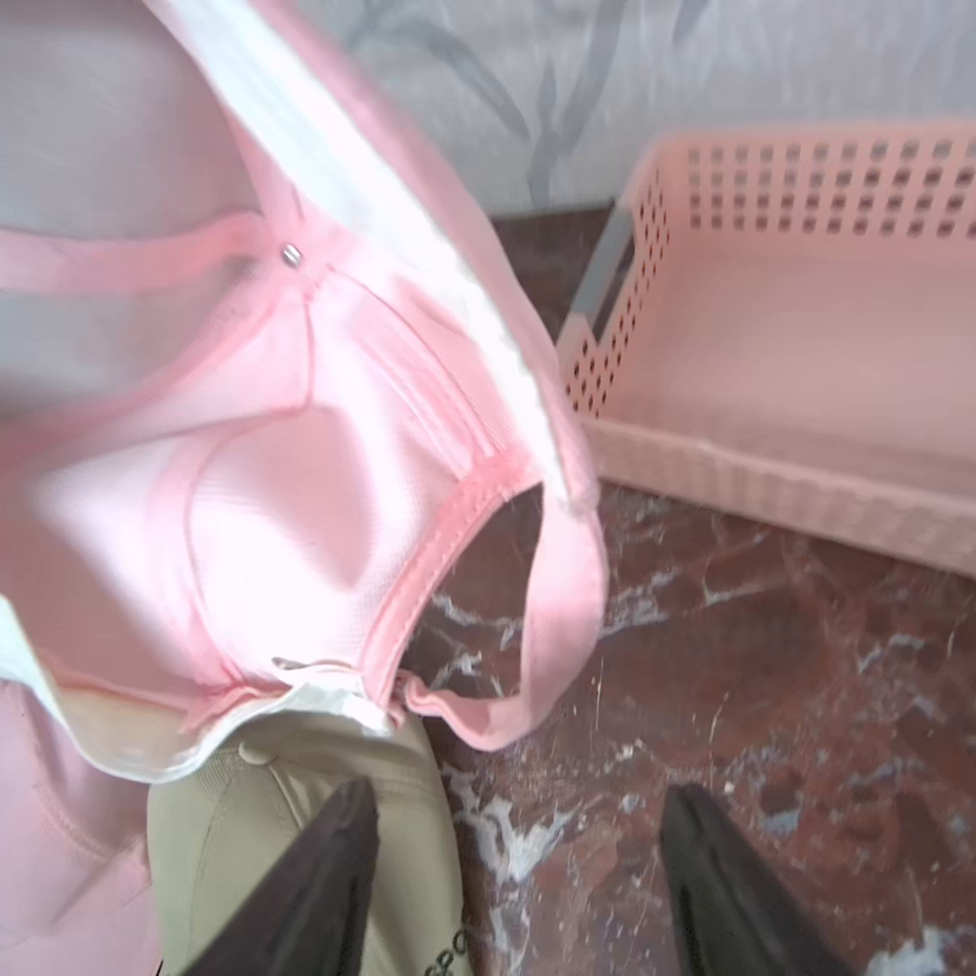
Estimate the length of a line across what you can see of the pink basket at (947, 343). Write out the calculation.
Physical size ≈ 22.2 cm
Edges: (935, 124), (935, 564)
Size in the image = 564 − 124 = 440 px
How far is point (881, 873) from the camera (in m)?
0.242
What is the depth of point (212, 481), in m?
0.155
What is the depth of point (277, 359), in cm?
17.3
